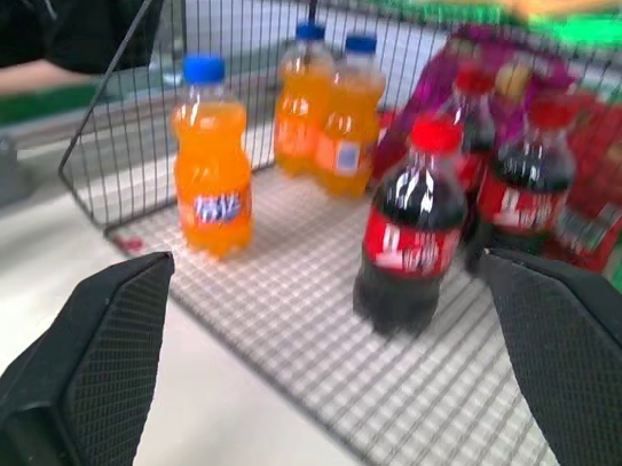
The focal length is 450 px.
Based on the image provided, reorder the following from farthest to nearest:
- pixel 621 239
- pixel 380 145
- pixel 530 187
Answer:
pixel 380 145 → pixel 621 239 → pixel 530 187

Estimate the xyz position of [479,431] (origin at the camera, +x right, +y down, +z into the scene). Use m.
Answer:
(0.103, 0.121, 0.277)

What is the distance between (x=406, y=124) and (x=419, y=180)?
10.09 inches

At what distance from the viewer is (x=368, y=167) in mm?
466

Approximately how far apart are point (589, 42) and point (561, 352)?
0.149m

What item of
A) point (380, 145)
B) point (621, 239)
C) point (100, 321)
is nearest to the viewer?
point (100, 321)

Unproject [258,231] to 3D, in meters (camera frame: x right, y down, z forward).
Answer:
(-0.049, -0.001, 0.424)

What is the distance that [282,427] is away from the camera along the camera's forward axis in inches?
10.37

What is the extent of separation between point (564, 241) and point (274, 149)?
0.306 m

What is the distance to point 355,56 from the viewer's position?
1.357ft

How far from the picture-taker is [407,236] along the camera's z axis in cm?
27.8

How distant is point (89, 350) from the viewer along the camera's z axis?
2.41 inches

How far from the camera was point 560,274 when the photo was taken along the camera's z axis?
0.077 metres

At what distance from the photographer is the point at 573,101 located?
309 mm

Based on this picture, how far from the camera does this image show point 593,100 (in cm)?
41.7

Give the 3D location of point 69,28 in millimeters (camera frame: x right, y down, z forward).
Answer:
(-431, -367, 783)

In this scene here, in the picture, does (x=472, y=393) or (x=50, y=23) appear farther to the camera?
(x=50, y=23)

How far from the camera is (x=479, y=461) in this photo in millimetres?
260

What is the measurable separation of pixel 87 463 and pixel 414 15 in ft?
0.696

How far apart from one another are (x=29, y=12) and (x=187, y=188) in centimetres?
69.4

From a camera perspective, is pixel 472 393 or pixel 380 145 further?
pixel 380 145

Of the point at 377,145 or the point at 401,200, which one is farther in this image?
the point at 377,145

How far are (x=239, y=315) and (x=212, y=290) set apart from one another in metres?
0.035
